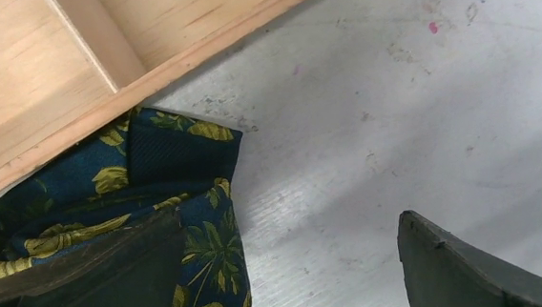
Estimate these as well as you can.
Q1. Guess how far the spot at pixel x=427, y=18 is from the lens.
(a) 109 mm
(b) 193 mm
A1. b

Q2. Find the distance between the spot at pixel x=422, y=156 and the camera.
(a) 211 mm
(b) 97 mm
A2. a

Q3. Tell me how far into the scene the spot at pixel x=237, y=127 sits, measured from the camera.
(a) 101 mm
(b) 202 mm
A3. b

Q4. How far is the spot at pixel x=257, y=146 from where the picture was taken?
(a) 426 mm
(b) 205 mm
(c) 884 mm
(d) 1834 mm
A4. b

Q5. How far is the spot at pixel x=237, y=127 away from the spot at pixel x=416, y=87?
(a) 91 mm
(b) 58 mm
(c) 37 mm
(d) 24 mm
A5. a

